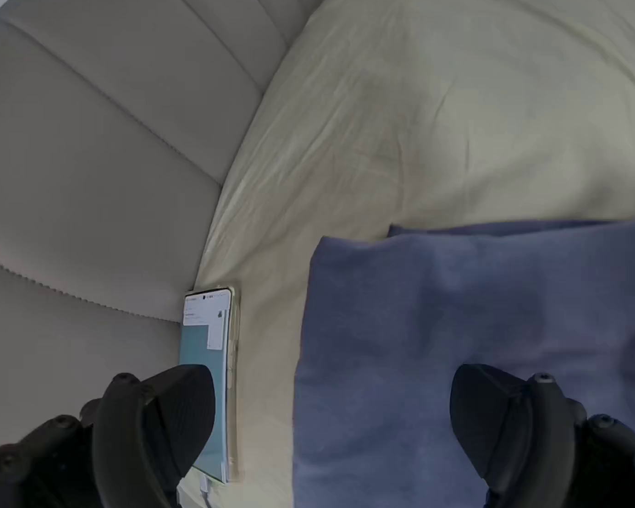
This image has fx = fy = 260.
Depth order question: does the spot at (215, 461) come after the spot at (508, 233) going away from the camera?
yes
Hey, which is nearer the camera, the spot at (310, 63) or the spot at (220, 243)? Answer in a sentence.
Depth-wise, of the spot at (310, 63) and the spot at (220, 243), the nearer is the spot at (220, 243).
Give me the depth of the spot at (344, 339). I need it in metres. Answer in a sentence.
The camera sees the spot at (344, 339) at a depth of 0.155m.
Measure how far the spot at (508, 233) and the spot at (344, 339) are from each other. I need it in metres. Answer in a sentence.
As the crow flies, the spot at (508, 233) to the spot at (344, 339) is 0.124m.
Tell me how far into the scene the spot at (236, 253) sits, measured from the camera. I need it in metres. Answer in a sentence.
The camera is separated from the spot at (236, 253) by 0.254m.
